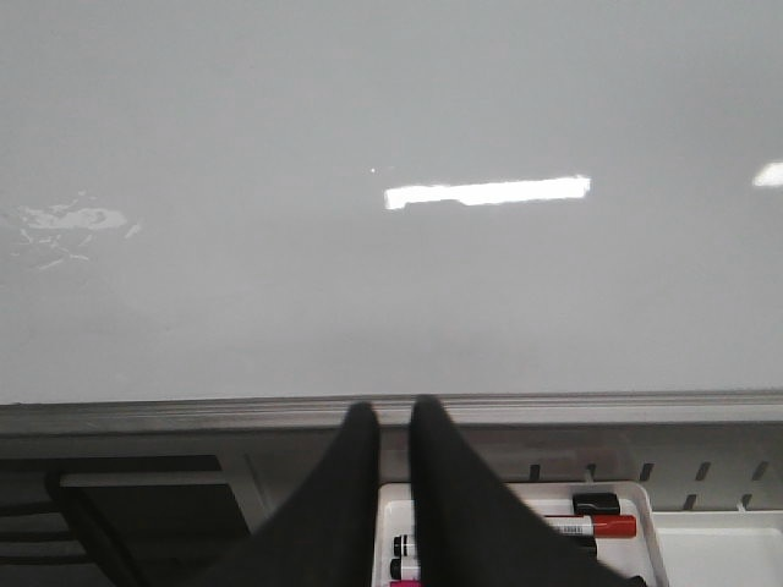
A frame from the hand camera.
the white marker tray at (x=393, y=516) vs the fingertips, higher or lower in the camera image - lower
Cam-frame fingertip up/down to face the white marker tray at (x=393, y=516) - down
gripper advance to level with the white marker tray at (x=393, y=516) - 261 millimeters
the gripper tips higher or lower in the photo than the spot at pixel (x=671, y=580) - higher
